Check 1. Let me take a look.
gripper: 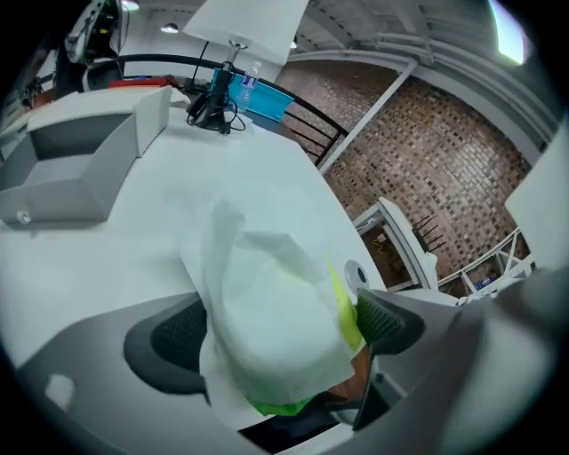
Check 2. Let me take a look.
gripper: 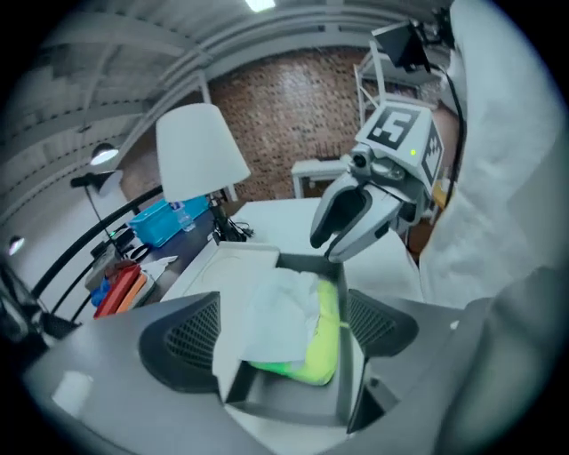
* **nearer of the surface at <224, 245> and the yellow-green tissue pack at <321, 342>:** yellow-green tissue pack at <321, 342>
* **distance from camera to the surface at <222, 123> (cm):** 24
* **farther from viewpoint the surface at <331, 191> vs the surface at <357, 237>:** surface at <331, 191>
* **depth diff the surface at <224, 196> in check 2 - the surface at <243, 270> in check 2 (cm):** 216
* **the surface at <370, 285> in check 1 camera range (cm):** 21
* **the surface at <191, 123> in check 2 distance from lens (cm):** 18
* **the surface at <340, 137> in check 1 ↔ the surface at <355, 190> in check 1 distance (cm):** 95
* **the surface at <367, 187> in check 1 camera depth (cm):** 167
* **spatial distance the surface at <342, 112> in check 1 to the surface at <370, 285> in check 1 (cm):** 282
